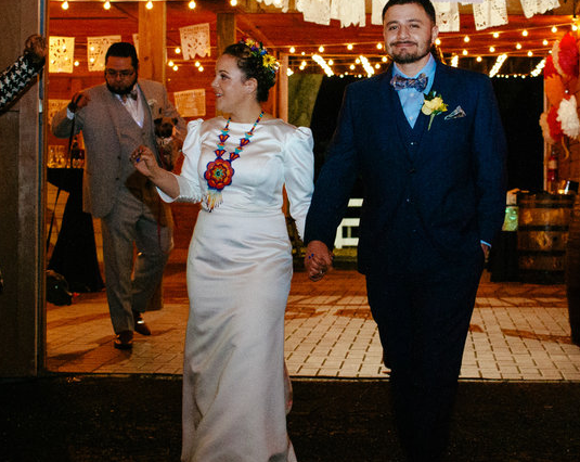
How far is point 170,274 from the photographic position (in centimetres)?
1169

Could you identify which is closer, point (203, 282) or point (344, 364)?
point (203, 282)

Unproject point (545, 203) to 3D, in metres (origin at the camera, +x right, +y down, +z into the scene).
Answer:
(2.85, -0.30, 9.86)

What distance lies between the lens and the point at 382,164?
340 centimetres

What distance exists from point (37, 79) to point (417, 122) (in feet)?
9.58

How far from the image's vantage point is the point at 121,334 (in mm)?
6268

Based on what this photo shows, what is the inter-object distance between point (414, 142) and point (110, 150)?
3.52 m

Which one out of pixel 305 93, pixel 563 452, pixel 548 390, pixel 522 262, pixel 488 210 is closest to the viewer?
pixel 488 210

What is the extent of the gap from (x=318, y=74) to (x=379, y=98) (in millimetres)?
12084

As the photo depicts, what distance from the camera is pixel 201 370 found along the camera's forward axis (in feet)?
11.2

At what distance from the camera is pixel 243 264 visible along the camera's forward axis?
339 cm

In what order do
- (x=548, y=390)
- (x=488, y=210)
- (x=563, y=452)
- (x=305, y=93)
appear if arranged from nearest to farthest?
1. (x=488, y=210)
2. (x=563, y=452)
3. (x=548, y=390)
4. (x=305, y=93)

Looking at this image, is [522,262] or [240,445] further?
[522,262]

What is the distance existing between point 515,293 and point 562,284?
2.96 feet

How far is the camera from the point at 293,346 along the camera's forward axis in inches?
254

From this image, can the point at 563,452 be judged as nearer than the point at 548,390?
Yes

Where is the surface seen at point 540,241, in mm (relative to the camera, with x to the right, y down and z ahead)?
(2836, 124, 10060)

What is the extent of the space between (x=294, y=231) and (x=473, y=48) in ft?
14.1

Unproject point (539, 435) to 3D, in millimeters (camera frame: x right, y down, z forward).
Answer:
(1147, 941, 4140)

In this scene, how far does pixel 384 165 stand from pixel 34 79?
8.07 ft

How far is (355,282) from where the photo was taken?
10.7 metres

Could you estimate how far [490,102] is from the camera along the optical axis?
3.35 meters

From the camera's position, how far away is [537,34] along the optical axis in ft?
41.4
